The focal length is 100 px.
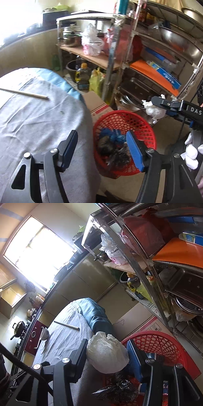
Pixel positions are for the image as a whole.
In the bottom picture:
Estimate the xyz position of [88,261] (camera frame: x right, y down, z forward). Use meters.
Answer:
(-0.205, -0.663, 1.461)

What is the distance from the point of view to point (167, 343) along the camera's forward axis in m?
0.209

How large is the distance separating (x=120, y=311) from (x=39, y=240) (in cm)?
220.4

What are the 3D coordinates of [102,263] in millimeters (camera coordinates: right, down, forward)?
(7, -414, 962)

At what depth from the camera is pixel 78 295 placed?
1668 millimetres

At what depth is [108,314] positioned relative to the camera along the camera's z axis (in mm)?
1378

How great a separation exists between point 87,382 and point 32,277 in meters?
2.439

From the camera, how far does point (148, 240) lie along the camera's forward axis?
341mm

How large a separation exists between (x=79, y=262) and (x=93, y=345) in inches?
61.28

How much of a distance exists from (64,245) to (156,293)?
83.27 inches

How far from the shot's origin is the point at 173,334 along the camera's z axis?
0.585 metres

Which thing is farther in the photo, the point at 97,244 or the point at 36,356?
the point at 97,244

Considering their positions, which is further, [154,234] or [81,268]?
[81,268]

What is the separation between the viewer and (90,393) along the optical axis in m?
0.197

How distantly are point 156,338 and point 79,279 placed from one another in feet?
4.904

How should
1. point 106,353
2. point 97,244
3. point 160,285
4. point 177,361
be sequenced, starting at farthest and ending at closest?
point 97,244 > point 160,285 > point 177,361 > point 106,353

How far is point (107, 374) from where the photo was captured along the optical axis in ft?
0.846

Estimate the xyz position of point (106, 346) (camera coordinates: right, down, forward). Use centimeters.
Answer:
(0.5, 4.0, 9.2)

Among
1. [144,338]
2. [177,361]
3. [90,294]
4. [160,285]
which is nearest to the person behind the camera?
[177,361]

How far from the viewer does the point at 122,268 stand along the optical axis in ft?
1.771

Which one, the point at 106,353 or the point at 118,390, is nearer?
the point at 106,353

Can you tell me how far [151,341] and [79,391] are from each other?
261 mm

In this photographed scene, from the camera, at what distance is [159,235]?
0.334m
